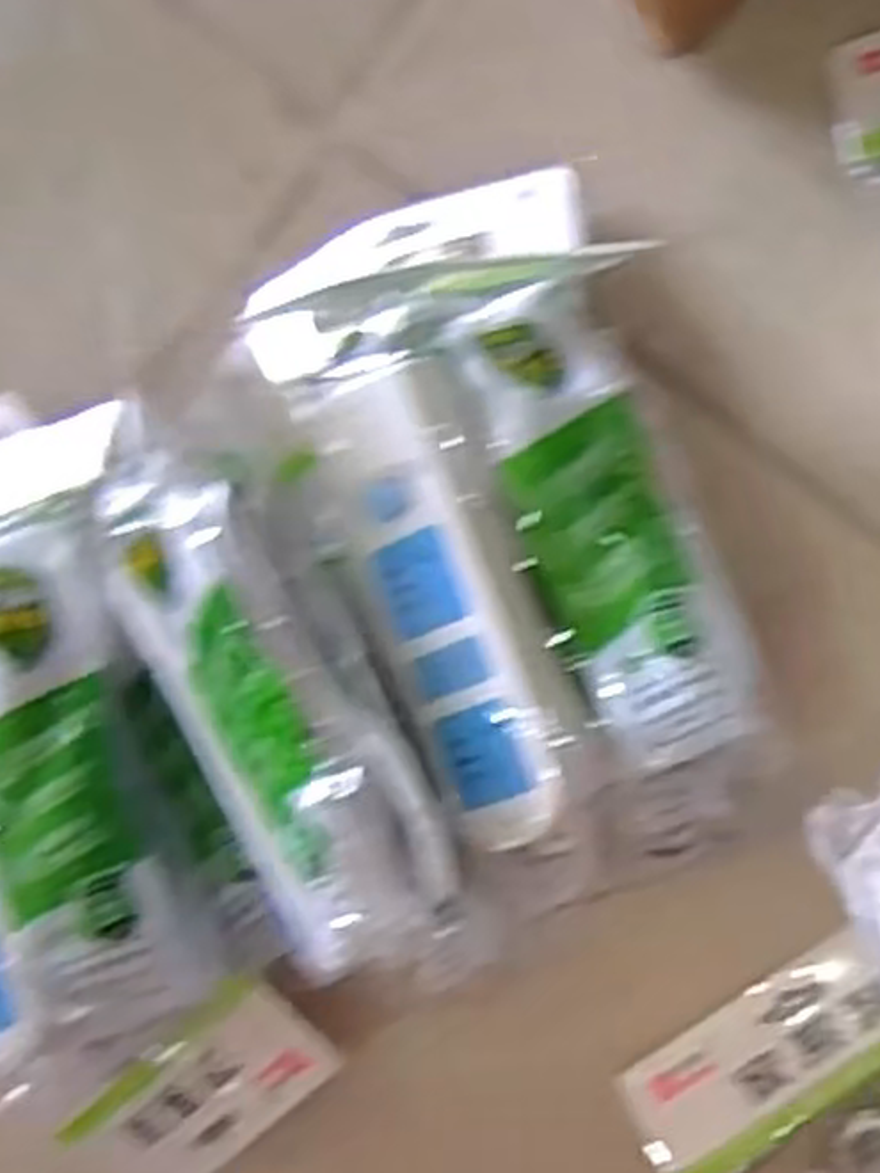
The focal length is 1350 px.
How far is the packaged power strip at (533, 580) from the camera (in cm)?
51.0
